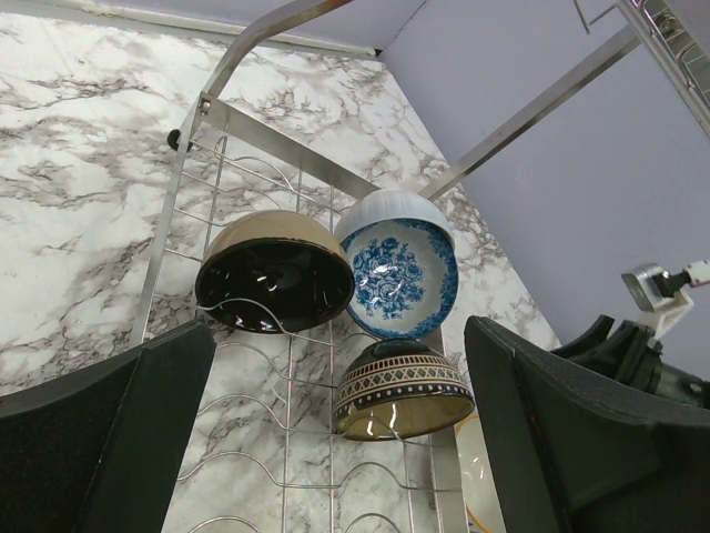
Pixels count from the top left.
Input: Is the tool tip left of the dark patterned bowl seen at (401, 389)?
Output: Yes
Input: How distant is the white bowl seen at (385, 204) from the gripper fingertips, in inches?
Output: 9.6 in
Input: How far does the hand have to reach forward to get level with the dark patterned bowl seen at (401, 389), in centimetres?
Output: 4.9 cm
